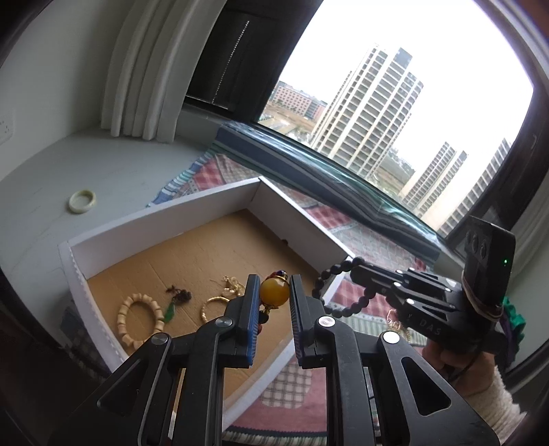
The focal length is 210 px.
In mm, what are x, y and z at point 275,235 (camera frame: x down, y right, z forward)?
(20, 8, 556)

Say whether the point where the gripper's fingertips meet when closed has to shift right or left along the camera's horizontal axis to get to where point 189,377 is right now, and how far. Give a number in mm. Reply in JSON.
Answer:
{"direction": "left", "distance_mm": 24}

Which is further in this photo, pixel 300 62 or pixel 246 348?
pixel 300 62

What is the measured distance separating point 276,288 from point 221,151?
2.385 feet

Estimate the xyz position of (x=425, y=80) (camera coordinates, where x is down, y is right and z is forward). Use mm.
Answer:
(-639, 665, 563)

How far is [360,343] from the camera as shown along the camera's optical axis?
0.214 feet

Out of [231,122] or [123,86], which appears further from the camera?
[231,122]

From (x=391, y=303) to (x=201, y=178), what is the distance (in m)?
0.56

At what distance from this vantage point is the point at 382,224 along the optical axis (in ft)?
2.69

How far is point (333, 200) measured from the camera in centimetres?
79.3

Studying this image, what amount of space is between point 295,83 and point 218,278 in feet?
2.54

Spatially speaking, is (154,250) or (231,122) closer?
(154,250)

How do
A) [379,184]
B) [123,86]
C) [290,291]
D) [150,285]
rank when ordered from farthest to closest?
1. [379,184]
2. [123,86]
3. [150,285]
4. [290,291]

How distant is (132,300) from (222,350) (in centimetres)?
30.0

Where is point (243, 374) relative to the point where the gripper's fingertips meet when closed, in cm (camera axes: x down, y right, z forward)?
(19.8, -4.7, 14.5)

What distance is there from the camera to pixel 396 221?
2.665ft

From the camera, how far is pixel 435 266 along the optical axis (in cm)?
91.3

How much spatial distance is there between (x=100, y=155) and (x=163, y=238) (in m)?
0.42

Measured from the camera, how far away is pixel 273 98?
0.76 metres

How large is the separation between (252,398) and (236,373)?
10.6 cm

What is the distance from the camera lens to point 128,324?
24.7cm

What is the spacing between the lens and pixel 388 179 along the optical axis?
0.88m

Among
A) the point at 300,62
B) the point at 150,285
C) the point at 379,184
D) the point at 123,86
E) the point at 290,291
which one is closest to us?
the point at 290,291

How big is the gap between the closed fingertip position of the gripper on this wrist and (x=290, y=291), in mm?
25

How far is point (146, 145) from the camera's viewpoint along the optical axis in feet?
2.01

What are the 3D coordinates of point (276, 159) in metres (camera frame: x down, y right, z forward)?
(-0.246, 0.012, 0.743)

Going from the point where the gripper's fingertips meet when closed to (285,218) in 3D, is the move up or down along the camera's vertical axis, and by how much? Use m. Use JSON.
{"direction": "up", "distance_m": 0.059}
